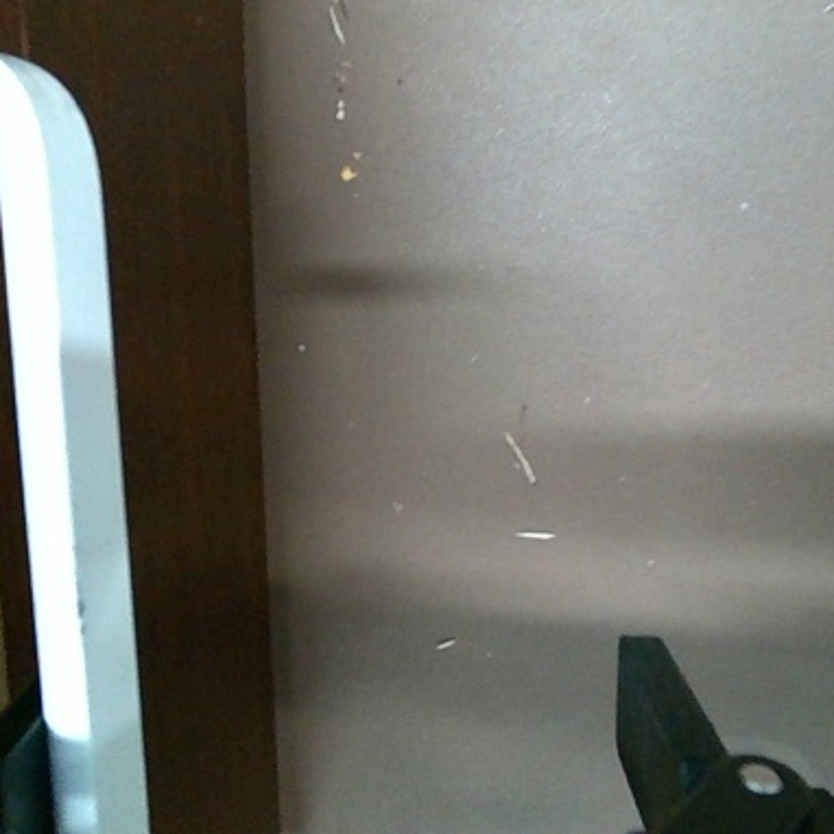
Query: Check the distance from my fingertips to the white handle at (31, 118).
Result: Looks like 11.3 centimetres.
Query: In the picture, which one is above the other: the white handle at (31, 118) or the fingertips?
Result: In the picture, the white handle at (31, 118) is above the fingertips.
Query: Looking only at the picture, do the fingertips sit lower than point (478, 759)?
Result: No.
